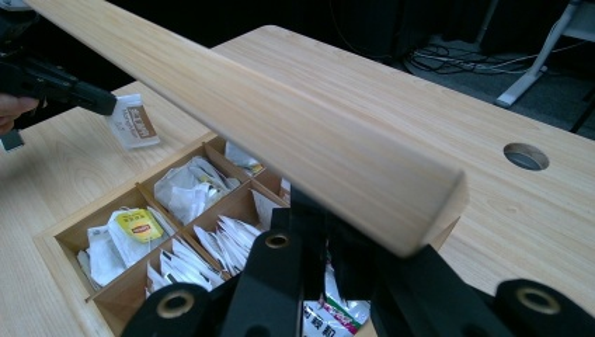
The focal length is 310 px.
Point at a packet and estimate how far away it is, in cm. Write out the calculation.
Pixel: (129, 122)
Edge pixels: (119, 97), (140, 147)
Size in the image = sqrt((140 - 119)^2 + (147 - 97)^2) = 54 px
Actual size ≈ 6.9 cm
Depth = focal length * actual size / size in the image = 310 * 6.9 / 54 = 39.6 cm
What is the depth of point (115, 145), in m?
0.407
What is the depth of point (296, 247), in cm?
7.0
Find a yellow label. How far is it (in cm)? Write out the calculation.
Pixel: (136, 221)
Edge pixels: (129, 233), (151, 216)
Size in the image = sqrt((151 - 129)^2 + (233 - 216)^2) = 28 px
Actual size ≈ 2.2 cm
Depth = focal length * actual size / size in the image = 310 * 2.2 / 28 = 24.4 cm
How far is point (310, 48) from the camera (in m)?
0.587
